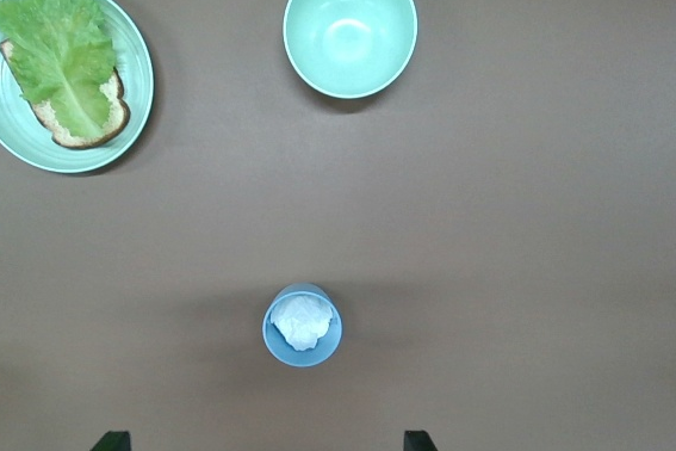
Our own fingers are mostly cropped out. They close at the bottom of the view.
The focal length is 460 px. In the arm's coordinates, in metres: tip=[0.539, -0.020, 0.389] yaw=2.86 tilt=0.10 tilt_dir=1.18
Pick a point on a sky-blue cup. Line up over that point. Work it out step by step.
Sky-blue cup: at (309, 357)
Where the gripper would land: (293, 254)
Error right in the picture ≈ 0.016 m
Error up in the picture ≈ -0.103 m
Picture right, in the arm's axes = (cos(yaw), sin(yaw)) = (cos(2.86), sin(2.86)) = (-0.961, 0.278)
Picture up, in the arm's axes = (-sin(yaw), cos(yaw)) = (-0.278, -0.961)
Move = error right × picture right + error up × picture up = 0.016 × (-0.961, 0.278) + (-0.103) × (-0.278, -0.961) = (0.013, 0.103) m
Goal = tip + move = (0.539, -0.020) + (0.013, 0.103) = (0.552, 0.083) m
Length of the move = √(0.013² + 0.103²) = 0.104 m
Lined up already (within 0.02 m)? 0.104 ≥ 0.02, so no
